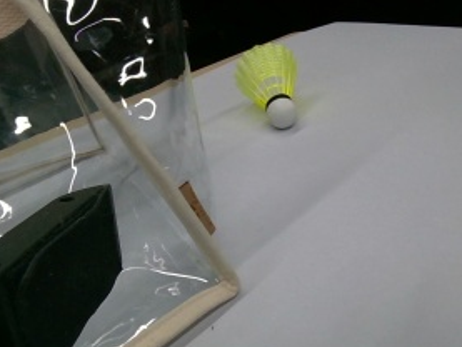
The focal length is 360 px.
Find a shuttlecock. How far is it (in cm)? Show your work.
Pixel: (266, 67)
Opposite edges: (237, 85), (294, 85)
Apparent size = 294 − 237 = 57 px
Physical size ≈ 5.8 cm
Distance from the camera = focal length × physical size / apparent size = 360 × 5.8 / 57 = 36.6 cm
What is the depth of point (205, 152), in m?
0.31
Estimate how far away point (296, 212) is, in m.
0.23
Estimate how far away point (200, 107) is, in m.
0.40
